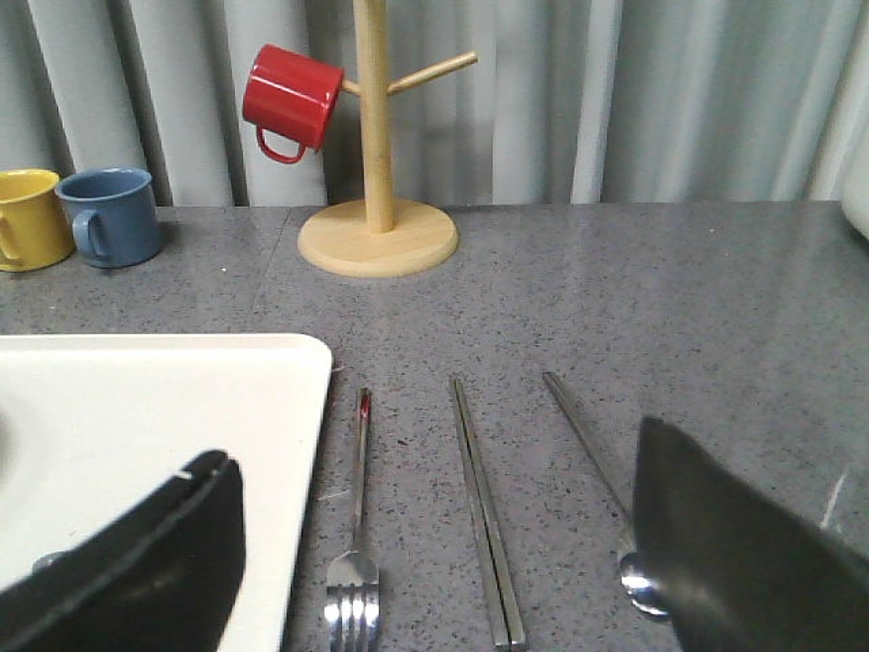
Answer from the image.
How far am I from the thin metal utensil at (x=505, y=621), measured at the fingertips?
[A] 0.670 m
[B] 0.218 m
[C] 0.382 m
B
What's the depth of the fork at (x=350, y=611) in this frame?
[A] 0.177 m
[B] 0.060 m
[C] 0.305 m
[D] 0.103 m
C
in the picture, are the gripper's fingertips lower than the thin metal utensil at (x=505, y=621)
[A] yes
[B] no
B
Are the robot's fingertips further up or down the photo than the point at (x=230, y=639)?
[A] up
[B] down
A
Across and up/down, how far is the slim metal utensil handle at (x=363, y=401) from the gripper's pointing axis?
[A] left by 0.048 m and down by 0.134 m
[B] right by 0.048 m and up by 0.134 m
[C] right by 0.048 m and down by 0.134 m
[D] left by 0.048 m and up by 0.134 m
A
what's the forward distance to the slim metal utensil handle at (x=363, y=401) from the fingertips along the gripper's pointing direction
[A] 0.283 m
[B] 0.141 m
A
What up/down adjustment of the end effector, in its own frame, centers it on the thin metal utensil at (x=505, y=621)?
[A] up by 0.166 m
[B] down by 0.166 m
B
